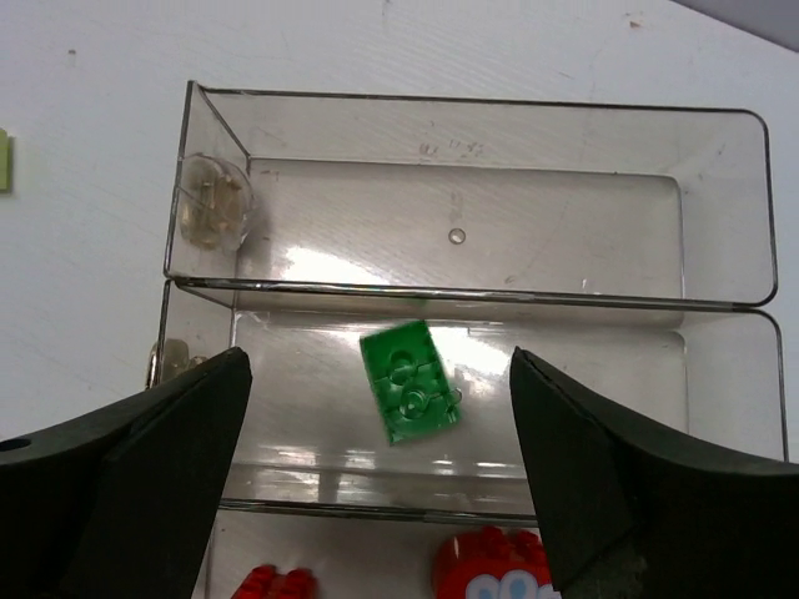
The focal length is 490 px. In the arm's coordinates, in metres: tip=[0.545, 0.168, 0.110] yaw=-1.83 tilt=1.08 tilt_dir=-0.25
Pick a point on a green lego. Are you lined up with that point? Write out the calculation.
Green lego: pixel (417, 399)
Spot straight below the gripper: (388, 374)
Offset right in the picture ≈ 0.013 m
Offset up in the picture ≈ -0.011 m
Picture right, in the arm's axes = (cos(yaw), sin(yaw)) = (cos(-1.83), sin(-1.83)) = (-0.256, -0.967)
Picture up, in the arm's axes = (-sin(yaw), cos(yaw)) = (0.967, -0.256)
Move = offset right × picture right + offset up × picture up = 0.013 × (-0.256, -0.967) + (-0.011) × (0.967, -0.256) = (-0.014, -0.010) m
Goal = tip + move = (0.545, 0.168) + (-0.014, -0.010) = (0.531, 0.158) m
Distance to move = √((-0.014)² + (-0.010)²) = 0.017 m
Lined up (within 0.02 m)? 0.017 < 0.02, so yes
